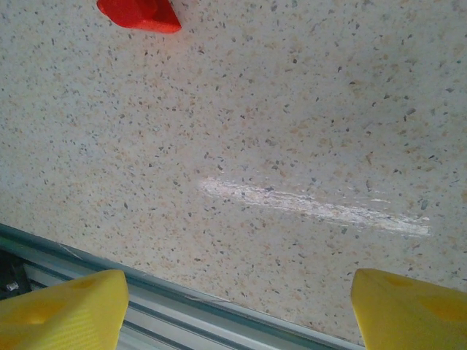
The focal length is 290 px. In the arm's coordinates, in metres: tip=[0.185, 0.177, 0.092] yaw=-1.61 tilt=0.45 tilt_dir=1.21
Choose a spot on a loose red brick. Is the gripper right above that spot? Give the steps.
Loose red brick: at (139, 14)
Going straight down, the gripper lands at: (298, 195)
Error right in the image: about -0.075 m
Error up in the image: about 0.094 m
Image right, in the arm's axes = (cos(yaw), sin(yaw)) = (cos(-1.61), sin(-1.61)) = (-0.039, -0.999)
Image up, in the arm's axes = (-sin(yaw), cos(yaw)) = (0.999, -0.039)
Move = error right * image right + error up * image up = -0.075 * (-0.039, -0.999) + 0.094 * (0.999, -0.039) = (0.097, 0.071) m
Target = tip + move = (0.185, 0.177) + (0.097, 0.071) = (0.282, 0.248) m
Distance to move = sqrt(0.097^2 + 0.071^2) = 0.120 m
Lined up (within 0.02 m)? 0.120 >= 0.02, so no
